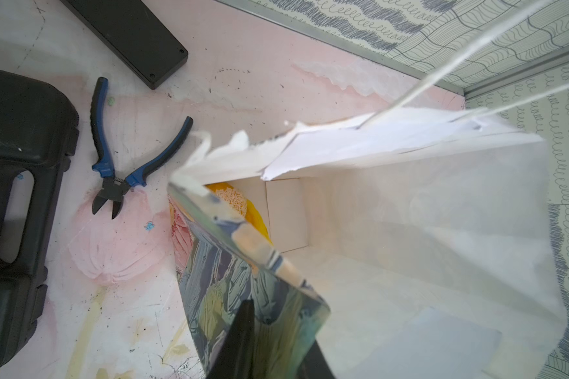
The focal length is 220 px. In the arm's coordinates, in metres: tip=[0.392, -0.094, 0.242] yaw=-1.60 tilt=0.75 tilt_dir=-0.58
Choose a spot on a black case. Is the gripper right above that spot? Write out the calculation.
Black case: at (19, 117)
Spot straight below the gripper: (197, 253)
Gap right in the picture ~ -0.159 m
Gap up in the picture ~ 0.120 m
Picture right, in the arm's axes = (cos(yaw), sin(yaw)) = (cos(-1.60), sin(-1.60)) = (-0.029, -1.000)
Picture up, in the arm's axes = (-sin(yaw), cos(yaw)) = (1.000, -0.029)
Move = gap right * picture right + gap up * picture up = -0.159 * (-0.029, -1.000) + 0.120 * (1.000, -0.029) = (0.125, 0.156) m
Goal = tip + move = (0.392, -0.094) + (0.125, 0.156) = (0.517, 0.062) m
Distance to move = sqrt(0.125**2 + 0.156**2) = 0.200 m
Lined up (within 0.02 m)? 0.200 >= 0.02, so no
